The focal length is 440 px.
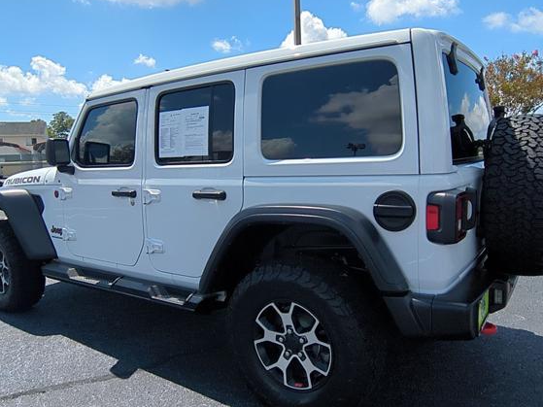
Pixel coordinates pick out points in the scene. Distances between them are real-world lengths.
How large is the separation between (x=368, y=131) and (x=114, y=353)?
2.53 meters

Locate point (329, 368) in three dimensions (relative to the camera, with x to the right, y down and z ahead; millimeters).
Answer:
(307, 871, 2313)

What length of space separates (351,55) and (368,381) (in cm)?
169

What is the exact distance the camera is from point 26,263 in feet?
13.1

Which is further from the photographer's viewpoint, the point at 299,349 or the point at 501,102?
the point at 501,102

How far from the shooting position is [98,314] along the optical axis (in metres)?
4.19

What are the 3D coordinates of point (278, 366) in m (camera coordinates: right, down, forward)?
(0.04, 0.94, 2.51)

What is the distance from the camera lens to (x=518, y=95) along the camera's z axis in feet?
43.1

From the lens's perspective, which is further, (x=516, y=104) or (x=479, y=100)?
(x=516, y=104)

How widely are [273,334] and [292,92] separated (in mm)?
1396

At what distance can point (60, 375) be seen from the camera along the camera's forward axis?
3005mm

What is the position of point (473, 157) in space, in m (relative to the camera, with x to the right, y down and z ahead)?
(1.23, -0.28, 2.69)

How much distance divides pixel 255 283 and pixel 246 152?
2.58 ft

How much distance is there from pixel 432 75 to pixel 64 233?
10.3 feet

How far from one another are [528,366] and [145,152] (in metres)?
3.07

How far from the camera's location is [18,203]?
154 inches

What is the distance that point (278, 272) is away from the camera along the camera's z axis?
242 cm

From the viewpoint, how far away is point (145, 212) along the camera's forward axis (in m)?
3.11

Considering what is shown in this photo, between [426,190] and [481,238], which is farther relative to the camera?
[481,238]

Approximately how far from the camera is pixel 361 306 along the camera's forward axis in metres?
2.29

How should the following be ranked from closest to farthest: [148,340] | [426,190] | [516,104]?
[426,190] < [148,340] < [516,104]

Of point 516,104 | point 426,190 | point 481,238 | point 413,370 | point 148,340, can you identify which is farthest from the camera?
point 516,104

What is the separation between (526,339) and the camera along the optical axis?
11.4 ft
